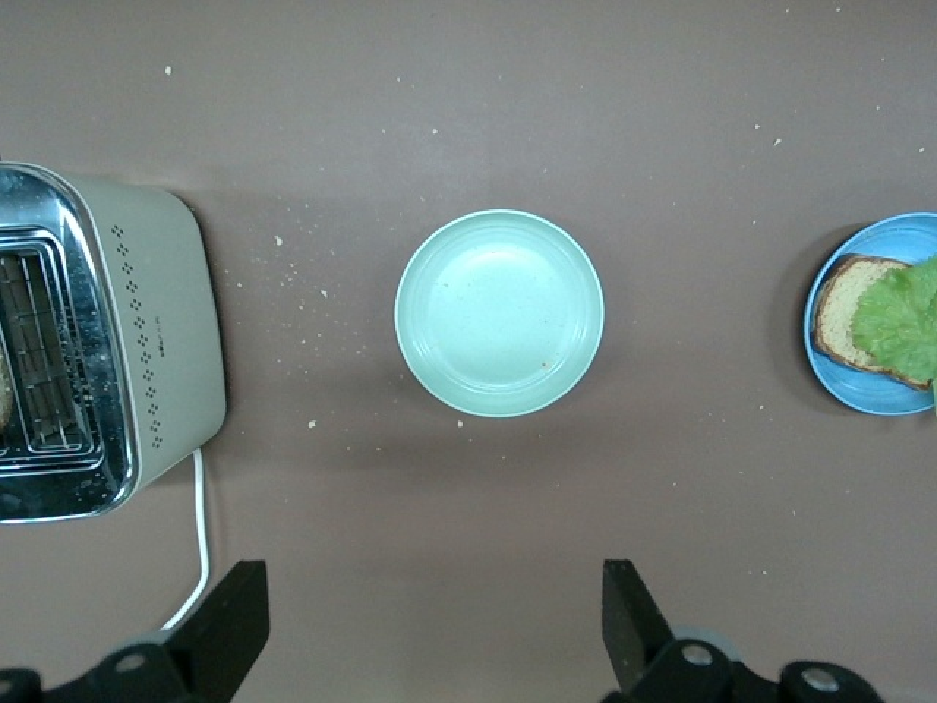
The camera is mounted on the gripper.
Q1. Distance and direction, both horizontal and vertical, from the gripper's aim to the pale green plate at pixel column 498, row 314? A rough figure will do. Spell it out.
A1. three centimetres right; seven centimetres up

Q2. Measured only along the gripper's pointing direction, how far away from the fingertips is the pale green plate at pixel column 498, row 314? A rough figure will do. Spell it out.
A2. forty centimetres

